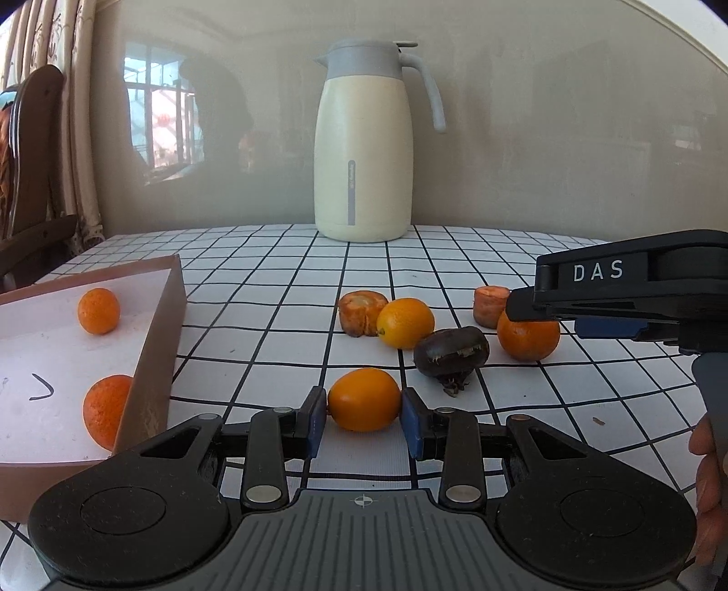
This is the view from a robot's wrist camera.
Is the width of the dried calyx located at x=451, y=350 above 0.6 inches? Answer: yes
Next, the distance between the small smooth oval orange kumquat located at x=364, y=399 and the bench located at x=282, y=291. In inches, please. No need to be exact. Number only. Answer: 7
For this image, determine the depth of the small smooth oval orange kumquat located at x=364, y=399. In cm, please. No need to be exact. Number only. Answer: 14
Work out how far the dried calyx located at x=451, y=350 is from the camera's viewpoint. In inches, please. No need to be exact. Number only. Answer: 7
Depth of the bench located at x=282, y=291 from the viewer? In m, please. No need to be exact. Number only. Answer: 0.30
